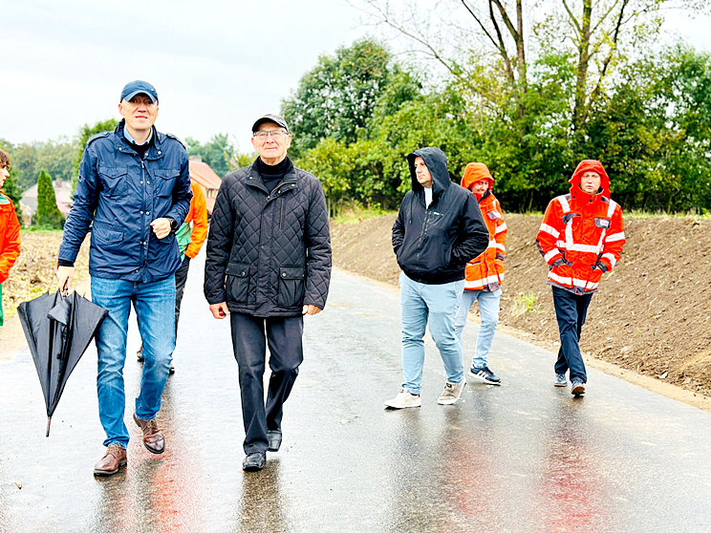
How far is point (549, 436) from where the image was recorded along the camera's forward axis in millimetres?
5977

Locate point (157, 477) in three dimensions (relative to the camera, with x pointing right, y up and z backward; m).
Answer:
(-1.19, -1.27, -4.93)

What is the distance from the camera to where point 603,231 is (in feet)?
23.7

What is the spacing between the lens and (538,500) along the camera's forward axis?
4.68m

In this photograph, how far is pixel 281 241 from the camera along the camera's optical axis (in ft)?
16.9

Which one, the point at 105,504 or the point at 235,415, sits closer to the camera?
the point at 105,504

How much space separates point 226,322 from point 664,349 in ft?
18.7

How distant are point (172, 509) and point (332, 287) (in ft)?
43.5

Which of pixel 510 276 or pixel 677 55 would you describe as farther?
pixel 677 55

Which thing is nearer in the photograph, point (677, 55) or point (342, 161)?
point (677, 55)

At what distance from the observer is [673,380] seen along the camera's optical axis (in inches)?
323

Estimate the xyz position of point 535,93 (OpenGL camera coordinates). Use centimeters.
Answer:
(471, 453, -2144)

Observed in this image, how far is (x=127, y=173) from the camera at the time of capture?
16.4ft

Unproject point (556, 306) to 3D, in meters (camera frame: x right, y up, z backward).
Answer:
(1.81, -0.36, -7.40)

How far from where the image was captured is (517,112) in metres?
22.4

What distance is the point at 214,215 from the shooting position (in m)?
5.27

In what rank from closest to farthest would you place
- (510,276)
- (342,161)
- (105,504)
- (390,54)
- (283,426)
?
1. (105,504)
2. (283,426)
3. (510,276)
4. (390,54)
5. (342,161)

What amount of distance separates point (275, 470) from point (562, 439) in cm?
213

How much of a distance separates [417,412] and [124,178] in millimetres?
3034

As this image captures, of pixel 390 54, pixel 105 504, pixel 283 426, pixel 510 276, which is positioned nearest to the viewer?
pixel 105 504

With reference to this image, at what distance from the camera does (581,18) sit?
69.2ft

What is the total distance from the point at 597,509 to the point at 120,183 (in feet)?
11.0

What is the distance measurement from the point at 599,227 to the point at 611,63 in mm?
15435
